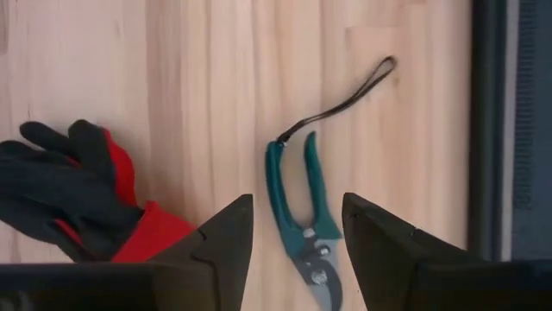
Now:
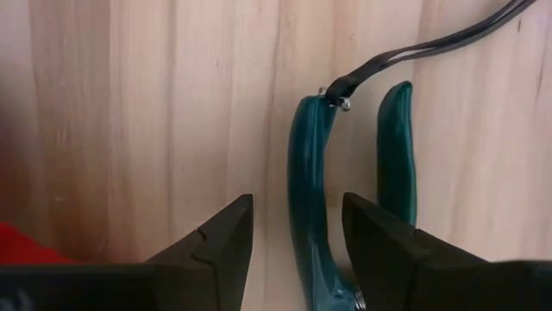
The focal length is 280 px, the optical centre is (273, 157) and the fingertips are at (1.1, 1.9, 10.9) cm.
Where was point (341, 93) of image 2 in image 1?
[283, 140]
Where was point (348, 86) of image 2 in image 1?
[286, 137]
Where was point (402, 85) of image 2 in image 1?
[311, 133]
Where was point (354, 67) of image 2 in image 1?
[290, 123]
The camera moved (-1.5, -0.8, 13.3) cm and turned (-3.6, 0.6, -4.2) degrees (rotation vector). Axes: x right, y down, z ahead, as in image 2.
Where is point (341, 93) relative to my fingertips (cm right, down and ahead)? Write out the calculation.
Match in image 1: (283, 140)
Lens distortion: small
Without the rotation = (283, 140) rotated by (3.6, -0.6, 4.2) degrees = (282, 123)
Shift in x = 282 - 341 = -59 px
Pixels from centre = 282 - 273 = 9 px
Depth = (focal length × move right - pixels from centre × move ahead) / shift = (280 × (-1.5) - 9 × 13.3) / (-59) = (-420 - 119.7) / (-59) = -539.7 / (-59) = 9.1 cm
Right of the camera = (x - centre x) × depth / focal length = (341 - 273) × 9.1 / 280 = 2.2 cm
Down from the camera = (y - centre y) × depth / focal length = (93 - 157) × 9.1 / 280 = -2.1 cm
Offset = (right, down, depth) - fingertips = (2.2, -2.1, 9.1) - (1.1, 1.9, 10.9) = (1.1, -4.0, -1.8) cm
If I closed now, would that point be between the fingertips? no
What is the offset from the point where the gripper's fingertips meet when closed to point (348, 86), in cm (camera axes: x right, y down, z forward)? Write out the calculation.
Match in image 1: (286, 137)
Lens distortion: small
Without the rotation = (286, 137) rotated by (3.6, -0.6, 4.2) degrees = (285, 120)
Shift in x = 285 - 348 = -63 px
Pixels from centre = 285 - 273 = 12 px
Depth = (focal length × move right - pixels from centre × move ahead) / shift = (280 × (-1.5) - 12 × 13.3) / (-63) = (-420 - 159.6) / (-63) = -579.6 / (-63) = 9.2 cm
Right of the camera = (x - centre x) × depth / focal length = (348 - 273) × 9.2 / 280 = 2.5 cm
Down from the camera = (y - centre y) × depth / focal length = (86 - 157) × 9.2 / 280 = -2.3 cm
Offset = (right, down, depth) - fingertips = (2.5, -2.3, 9.2) - (1.1, 1.9, 10.9) = (1.4, -4.2, -1.7) cm
If I closed now, would that point be between the fingertips? no
